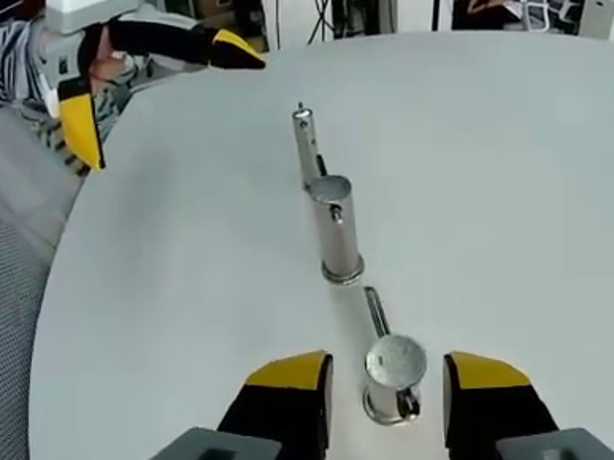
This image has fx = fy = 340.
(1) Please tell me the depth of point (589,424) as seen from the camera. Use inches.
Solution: 4.1 inches
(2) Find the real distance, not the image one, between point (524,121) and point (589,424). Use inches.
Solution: 11.6 inches
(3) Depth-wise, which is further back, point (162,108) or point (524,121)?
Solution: Point (162,108)
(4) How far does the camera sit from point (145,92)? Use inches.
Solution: 19.0 inches
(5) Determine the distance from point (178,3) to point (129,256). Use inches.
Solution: 186.9 inches
